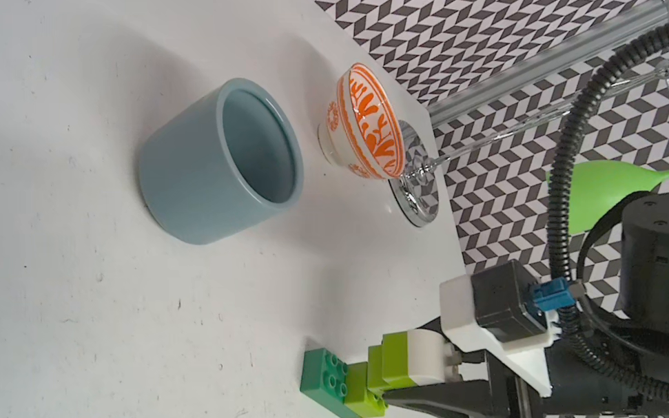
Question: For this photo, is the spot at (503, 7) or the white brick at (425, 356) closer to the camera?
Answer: The white brick at (425, 356) is in front.

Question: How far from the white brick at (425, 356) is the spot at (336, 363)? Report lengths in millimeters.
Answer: My estimate is 77 mm.

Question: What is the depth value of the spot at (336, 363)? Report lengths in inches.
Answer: The depth is 14.5 in.

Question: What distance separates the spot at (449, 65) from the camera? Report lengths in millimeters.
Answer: Approximately 836 mm.

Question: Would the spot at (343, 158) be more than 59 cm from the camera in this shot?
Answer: Nope.

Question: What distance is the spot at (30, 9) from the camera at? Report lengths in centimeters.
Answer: That's 24.5 cm.

